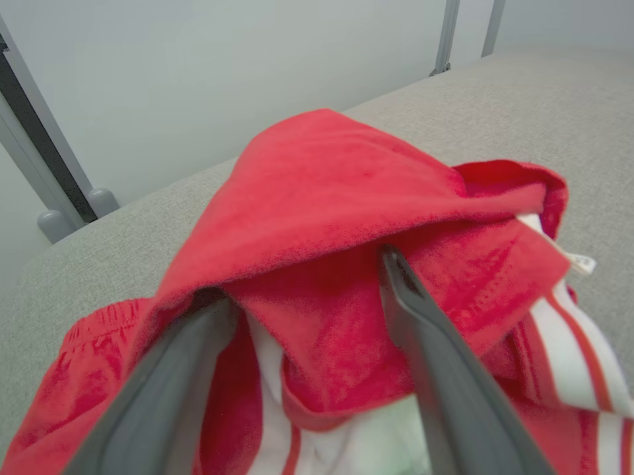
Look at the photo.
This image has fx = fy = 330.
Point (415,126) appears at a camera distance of 396 millimeters.
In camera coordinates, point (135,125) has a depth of 540 millimeters.
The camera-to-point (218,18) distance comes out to 533 millimeters.
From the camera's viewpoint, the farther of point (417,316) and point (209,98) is point (209,98).
